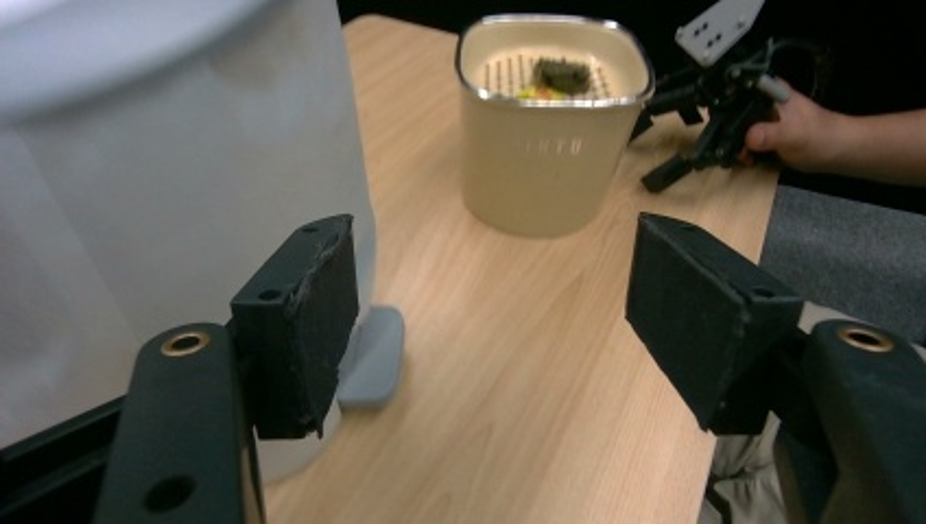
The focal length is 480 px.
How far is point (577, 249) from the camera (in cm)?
40.1
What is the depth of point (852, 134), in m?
0.414
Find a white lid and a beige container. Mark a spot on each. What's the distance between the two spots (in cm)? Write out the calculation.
White lid: pixel (81, 46), depth ≈ 9.8 cm
Beige container: pixel (544, 147), depth ≈ 33.7 cm
Gap across the image ≈ 14.3 cm
Depth gap = 33.7 − 9.8 = 23.9 cm
Total distance = √(gap across the image² + depth gap²) = √(14.3² + 23.9²) = 27.9 cm
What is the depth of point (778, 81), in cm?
39.0
